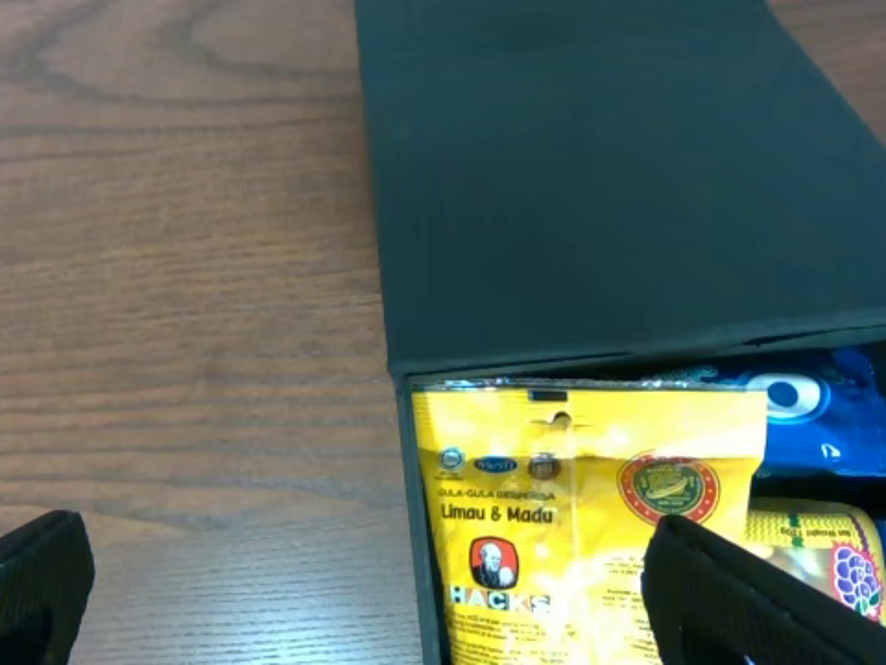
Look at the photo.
Were the wrist camera rolled upside down about its lens axis, would the blue packet at (x=840, y=435) show up to the right or left of the lid?
[A] right [B] left
Answer: B
If the image were flipped only top to bottom, which side of the lid would the blue packet at (x=840, y=435) be on, right or left?
[A] right [B] left
Answer: A
Calling sorted(objects, key=lambda o: o.y) on pixel coordinates with y pointing down, which is first, the blue packet at (x=840, y=435) or the lid?
[A] the blue packet [B] the lid
Answer: B
With image rows numbered from the top starting at zero, is the row number of the lid larger than that of the blue packet at (x=840, y=435)?
[A] yes [B] no
Answer: B
